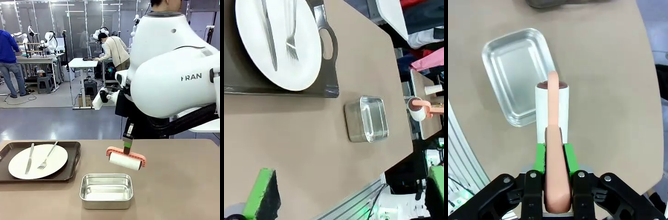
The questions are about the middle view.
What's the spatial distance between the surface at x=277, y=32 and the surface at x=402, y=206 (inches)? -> About 35.3 inches, straight-line.
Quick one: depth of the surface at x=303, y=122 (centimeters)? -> Roughly 55.5 centimeters from the viewpoint.
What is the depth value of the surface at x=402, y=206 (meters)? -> Its depth is about 1.075 meters.
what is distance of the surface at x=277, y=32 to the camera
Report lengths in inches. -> I'd estimate 19.8 inches.
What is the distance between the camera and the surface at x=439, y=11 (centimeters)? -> 187.0 centimeters or so.
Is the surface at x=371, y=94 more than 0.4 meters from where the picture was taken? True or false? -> true
